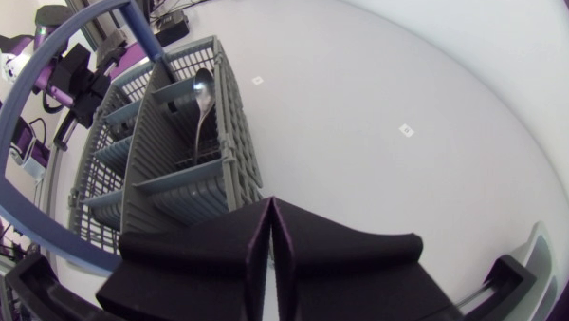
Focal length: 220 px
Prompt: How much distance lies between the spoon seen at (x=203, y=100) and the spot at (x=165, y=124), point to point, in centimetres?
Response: About 5.9 cm.

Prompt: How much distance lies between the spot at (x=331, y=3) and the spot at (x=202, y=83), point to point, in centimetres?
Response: About 52.4 cm.

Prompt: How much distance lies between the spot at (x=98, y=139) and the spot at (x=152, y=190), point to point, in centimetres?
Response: About 11.5 cm.

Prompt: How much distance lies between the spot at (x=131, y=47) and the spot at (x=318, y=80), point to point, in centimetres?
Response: About 70.9 cm.

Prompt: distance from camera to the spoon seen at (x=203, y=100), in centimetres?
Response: About 17.1 cm.

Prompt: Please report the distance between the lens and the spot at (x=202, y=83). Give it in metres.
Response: About 0.170 m.

